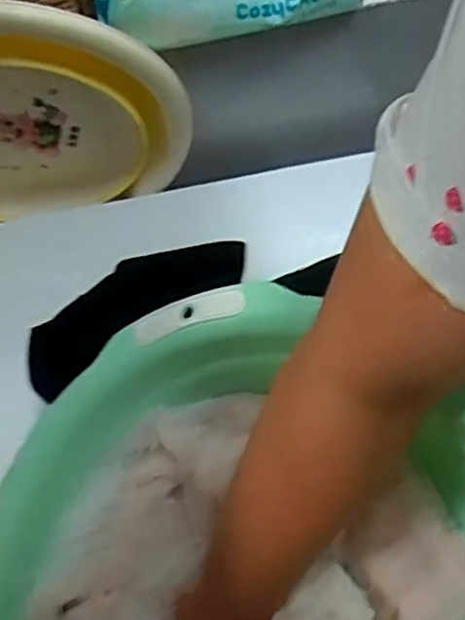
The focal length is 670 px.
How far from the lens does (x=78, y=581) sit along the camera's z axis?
459 mm

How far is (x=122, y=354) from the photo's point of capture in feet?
1.521

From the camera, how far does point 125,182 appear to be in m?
0.605

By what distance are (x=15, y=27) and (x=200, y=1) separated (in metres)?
0.138

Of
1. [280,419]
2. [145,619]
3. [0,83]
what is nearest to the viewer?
[280,419]

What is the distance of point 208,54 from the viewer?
0.529 m

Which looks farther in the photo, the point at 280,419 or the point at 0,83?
the point at 0,83

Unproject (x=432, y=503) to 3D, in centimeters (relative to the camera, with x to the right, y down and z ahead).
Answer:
(13.2, 12.8, 44.4)

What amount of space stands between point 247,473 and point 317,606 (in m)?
0.108

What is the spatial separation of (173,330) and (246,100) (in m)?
0.238

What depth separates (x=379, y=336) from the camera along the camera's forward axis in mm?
283

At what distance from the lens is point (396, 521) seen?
44.4 centimetres

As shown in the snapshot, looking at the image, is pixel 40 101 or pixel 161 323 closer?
pixel 161 323

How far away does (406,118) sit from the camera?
258 mm

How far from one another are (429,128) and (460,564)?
30.7 cm

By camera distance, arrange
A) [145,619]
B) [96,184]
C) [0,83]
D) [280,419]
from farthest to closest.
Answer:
1. [96,184]
2. [0,83]
3. [145,619]
4. [280,419]

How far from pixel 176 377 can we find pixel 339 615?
18.5cm

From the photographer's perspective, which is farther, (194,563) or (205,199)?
(205,199)

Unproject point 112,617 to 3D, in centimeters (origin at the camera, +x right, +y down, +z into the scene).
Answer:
(-7.9, 20.2, 44.5)

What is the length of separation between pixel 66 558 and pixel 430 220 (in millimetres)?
356

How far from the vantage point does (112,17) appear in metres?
0.481

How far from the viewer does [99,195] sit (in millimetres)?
642

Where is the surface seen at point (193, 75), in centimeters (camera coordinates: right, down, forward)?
(-3.2, -19.0, 53.8)
